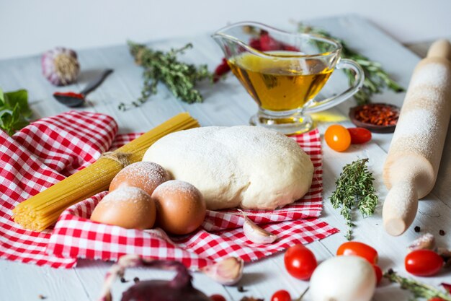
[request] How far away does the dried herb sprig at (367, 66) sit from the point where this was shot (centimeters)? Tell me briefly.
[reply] It's roughly 112.5 centimetres from the lens.
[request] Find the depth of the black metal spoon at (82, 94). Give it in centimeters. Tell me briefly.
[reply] Depth: 105.9 centimetres.
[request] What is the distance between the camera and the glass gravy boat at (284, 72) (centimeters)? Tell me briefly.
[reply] 92.8 centimetres.
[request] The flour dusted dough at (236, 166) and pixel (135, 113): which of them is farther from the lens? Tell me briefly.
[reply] Pixel (135, 113) is deeper.
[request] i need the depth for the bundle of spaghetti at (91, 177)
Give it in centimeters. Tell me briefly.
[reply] Looks like 83.1 centimetres.
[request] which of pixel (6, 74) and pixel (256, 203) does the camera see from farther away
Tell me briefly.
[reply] Pixel (6, 74) is farther.
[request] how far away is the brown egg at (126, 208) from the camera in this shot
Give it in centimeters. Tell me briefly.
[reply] About 75.4 centimetres.
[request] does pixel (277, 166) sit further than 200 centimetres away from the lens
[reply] No.
